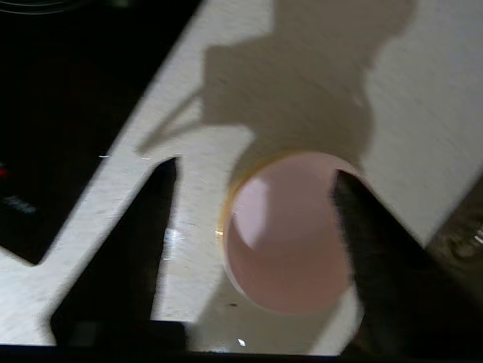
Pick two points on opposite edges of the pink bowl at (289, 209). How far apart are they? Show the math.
Real size ~ 14.5 cm
Opposite edges: (284, 313), (293, 154)
Size in the image = sqrt((293 - 284)**2 + (313 - 154)**2) = 159 px
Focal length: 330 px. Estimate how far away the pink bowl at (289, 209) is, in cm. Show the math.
Depth = focal length * real size / size in the image = 330 * 14.5 / 159 = 30.1 cm
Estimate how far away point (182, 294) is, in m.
0.302
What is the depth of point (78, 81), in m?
0.257
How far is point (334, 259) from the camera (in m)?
0.306
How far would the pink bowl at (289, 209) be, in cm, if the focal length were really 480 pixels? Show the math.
Depth = focal length * real size / size in the image = 480 * 14.5 / 159 = 43.8 cm
